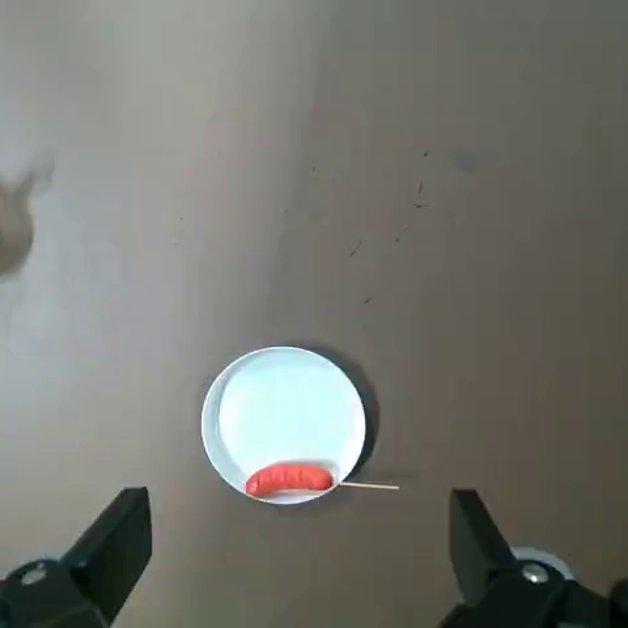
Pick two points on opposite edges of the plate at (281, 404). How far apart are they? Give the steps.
Physical size ≈ 18.4 cm
Edges: (201, 423), (364, 415)
Apparent size = √((364 - 201)² + (423 - 415)²) = 163 px
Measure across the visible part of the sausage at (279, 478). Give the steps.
Physical size ≈ 9.6 cm
Edges: (246, 482), (331, 473)
Apparent size = √((331 - 246)² + (482 - 473)²) = 85 px
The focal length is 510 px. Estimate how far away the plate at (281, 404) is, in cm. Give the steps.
Depth = focal length · physical size / apparent size = 510 · 18.4 / 163 = 57.6 cm
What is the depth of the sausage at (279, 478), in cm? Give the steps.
Depth = focal length · physical size / apparent size = 510 · 9.6 / 85 = 57.6 cm
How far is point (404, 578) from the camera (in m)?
0.608
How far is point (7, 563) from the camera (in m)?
0.607
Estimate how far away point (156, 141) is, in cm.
54.5
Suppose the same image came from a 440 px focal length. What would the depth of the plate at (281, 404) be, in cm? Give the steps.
Depth = focal length · physical size / apparent size = 440 · 18.4 / 163 = 49.7 cm
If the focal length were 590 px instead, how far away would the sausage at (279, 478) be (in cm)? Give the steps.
Depth = focal length · physical size / apparent size = 590 · 9.6 / 85 = 66.6 cm
